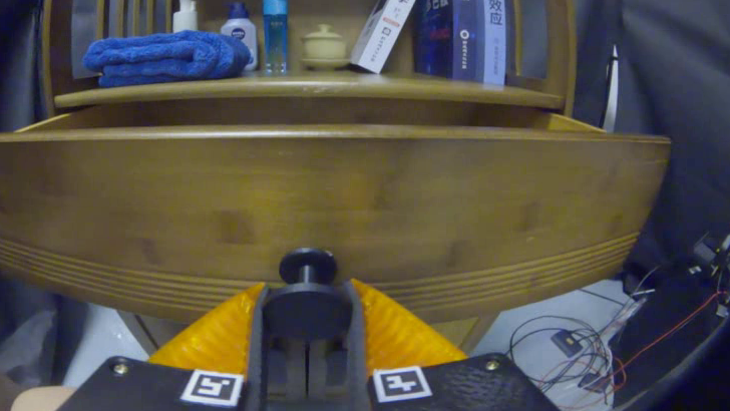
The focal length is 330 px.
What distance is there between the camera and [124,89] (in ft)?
0.75

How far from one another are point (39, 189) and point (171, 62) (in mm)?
212

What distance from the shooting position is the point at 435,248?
0.17 metres

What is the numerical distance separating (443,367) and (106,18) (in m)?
0.48

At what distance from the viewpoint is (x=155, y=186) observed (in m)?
0.13

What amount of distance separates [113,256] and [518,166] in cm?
22.5

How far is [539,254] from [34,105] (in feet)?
2.87

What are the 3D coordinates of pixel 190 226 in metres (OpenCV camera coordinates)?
(-0.082, 0.013, 0.140)

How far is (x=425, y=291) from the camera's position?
18.0 centimetres

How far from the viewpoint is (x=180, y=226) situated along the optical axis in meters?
0.14

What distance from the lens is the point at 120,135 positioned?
0.377 ft

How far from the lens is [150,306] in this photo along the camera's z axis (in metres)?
0.16

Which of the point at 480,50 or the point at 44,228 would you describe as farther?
the point at 480,50

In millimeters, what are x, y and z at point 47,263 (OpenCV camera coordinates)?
(-207, 57, 140)

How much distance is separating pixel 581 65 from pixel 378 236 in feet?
3.01

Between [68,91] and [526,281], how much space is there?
457 millimetres

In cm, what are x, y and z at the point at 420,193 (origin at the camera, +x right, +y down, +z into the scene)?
(2.6, -0.6, 15.0)

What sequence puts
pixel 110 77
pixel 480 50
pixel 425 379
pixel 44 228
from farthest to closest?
pixel 480 50, pixel 110 77, pixel 44 228, pixel 425 379

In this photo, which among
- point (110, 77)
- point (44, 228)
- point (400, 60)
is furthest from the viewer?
point (400, 60)

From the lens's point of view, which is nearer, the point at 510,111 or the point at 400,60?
the point at 510,111

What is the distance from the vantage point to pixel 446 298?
18.7cm

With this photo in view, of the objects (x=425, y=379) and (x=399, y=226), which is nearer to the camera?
(x=425, y=379)

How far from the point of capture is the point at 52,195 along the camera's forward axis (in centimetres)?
12.0
